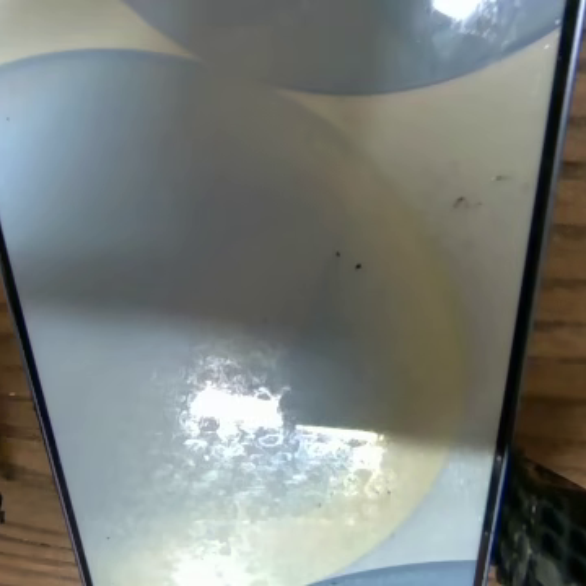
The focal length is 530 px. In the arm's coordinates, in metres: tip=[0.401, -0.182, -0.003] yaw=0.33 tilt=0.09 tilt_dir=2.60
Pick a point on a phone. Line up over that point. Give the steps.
Phone: pixel (267, 163)
Going straight down, the gripper lands at: (236, 481)
Gap right in the picture ≈ 0.004 m
Gap up in the picture ≈ 0.057 m
Picture right, in the arm's axes = (cos(yaw), sin(yaw)) = (cos(0.33), sin(0.33)) = (0.946, 0.324)
Picture up, in the arm's axes = (-sin(yaw), cos(yaw)) = (-0.324, 0.946)
Move = gap right × picture right + gap up × picture up = 0.004 × (0.946, 0.324) + 0.057 × (-0.324, 0.946) = (-0.015, 0.055) m
New position = tip + move = (0.401, -0.182) + (-0.015, 0.055) = (0.386, -0.127) m
Length of the move = √((-0.015)² + 0.055²) = 0.057 m
Already lined up (within 0.02 m)? 0.057 ≥ 0.02, so no
